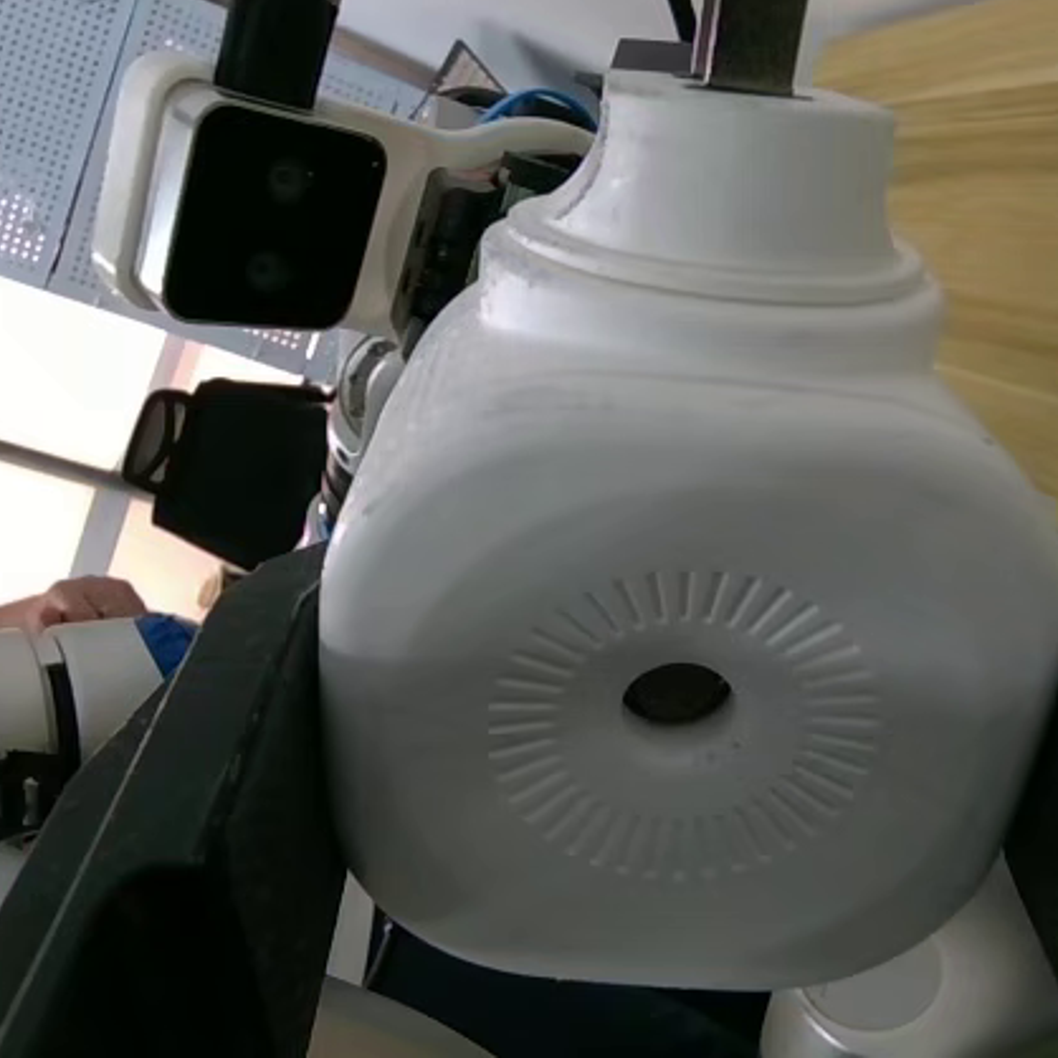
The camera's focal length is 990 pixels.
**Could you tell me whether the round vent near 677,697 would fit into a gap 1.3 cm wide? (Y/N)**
N

